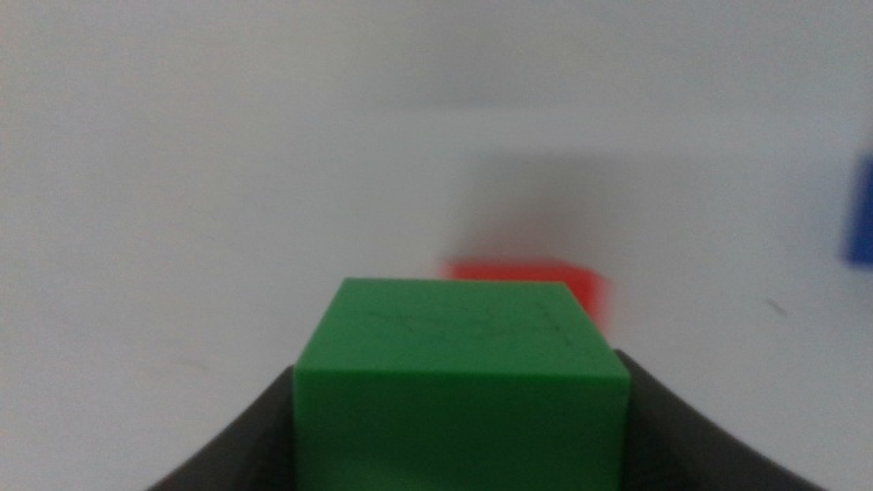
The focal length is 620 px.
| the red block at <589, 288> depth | 0.258 meters |
